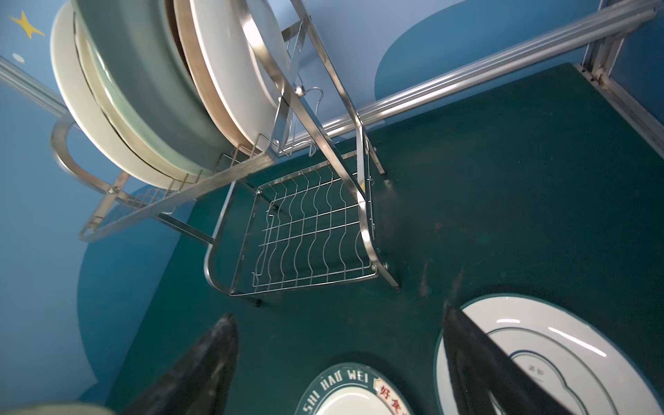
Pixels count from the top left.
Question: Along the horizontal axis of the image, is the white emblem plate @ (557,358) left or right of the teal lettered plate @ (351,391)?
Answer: right

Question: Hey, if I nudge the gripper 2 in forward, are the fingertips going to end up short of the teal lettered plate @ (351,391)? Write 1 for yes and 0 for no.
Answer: 1

